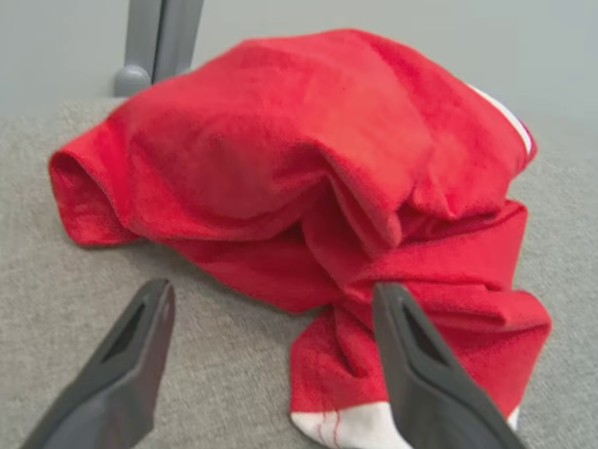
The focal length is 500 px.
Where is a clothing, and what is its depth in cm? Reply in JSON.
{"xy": [311, 161], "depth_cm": 13.4}
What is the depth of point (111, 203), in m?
0.19
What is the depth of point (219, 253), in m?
0.18
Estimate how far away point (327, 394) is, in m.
0.15
